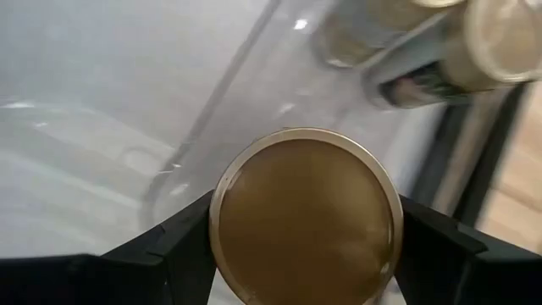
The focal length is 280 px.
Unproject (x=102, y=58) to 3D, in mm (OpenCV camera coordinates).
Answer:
(-140, -78, 221)

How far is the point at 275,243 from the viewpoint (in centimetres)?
8.1

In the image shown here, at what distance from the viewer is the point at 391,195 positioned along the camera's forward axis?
81 mm

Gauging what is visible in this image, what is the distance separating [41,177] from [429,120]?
0.35m

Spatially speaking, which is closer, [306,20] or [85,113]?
[85,113]

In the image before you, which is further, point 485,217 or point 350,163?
point 485,217

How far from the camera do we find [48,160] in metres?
0.21

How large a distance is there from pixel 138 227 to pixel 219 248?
0.17 meters

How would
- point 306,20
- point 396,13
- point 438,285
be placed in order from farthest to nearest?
point 306,20, point 396,13, point 438,285

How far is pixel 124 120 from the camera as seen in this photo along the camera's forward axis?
0.22 metres

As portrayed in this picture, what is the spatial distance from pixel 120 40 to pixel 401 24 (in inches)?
8.36

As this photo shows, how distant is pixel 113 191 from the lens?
220 millimetres

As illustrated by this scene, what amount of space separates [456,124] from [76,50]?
0.36 metres

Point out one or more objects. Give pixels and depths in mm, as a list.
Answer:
- tan-topped jar [306,225]: 81 mm

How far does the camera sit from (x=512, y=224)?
0.28 m

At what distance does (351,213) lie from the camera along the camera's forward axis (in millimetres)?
81

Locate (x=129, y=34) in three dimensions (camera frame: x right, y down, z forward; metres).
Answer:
(-0.119, -0.099, 0.225)

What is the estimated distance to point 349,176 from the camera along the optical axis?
82mm
